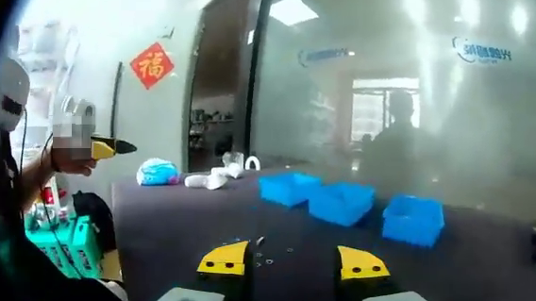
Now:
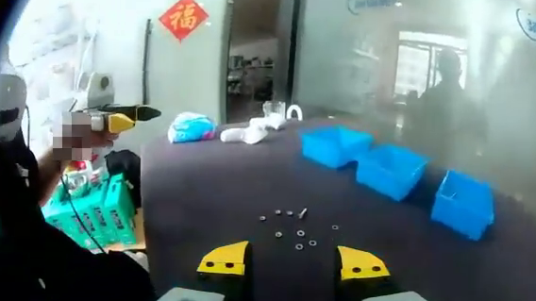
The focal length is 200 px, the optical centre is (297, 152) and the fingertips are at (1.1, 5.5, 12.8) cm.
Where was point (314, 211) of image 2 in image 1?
[270, 239]
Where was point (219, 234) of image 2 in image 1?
[189, 263]
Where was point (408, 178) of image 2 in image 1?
[357, 207]
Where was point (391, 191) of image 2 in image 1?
[340, 219]
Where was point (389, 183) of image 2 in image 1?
[339, 213]
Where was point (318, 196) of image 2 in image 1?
[274, 228]
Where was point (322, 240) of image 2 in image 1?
[278, 259]
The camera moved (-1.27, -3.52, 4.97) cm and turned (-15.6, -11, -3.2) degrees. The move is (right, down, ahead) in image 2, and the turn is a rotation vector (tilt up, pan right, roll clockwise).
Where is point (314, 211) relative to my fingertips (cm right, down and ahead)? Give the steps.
Same point in image 1: (270, 239)
Lens distortion: too large to triangulate
Estimated depth ≈ 30.0 cm
Right of the camera ≈ 2.5 cm
Down from the camera ≈ 9.2 cm
From the fingertips = (right, down, depth) − fingertips = (2.5, 9.2, 30.0) − (1.1, 5.5, 12.8) = (1.4, 3.7, 17.2) cm
If I closed now, would that point be between the fingertips? no
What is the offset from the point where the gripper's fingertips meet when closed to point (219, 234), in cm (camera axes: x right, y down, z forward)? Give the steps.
Same point in image 1: (189, 263)
Lens distortion: too large to triangulate
Estimated depth ≈ 23.4 cm
Right of the camera ≈ -10.4 cm
Down from the camera ≈ 10.9 cm
From the fingertips = (right, down, depth) − fingertips = (-10.4, 10.9, 23.4) − (1.1, 5.5, 12.8) = (-11.5, 5.4, 10.6) cm
If I closed now, would that point be between the fingertips? no
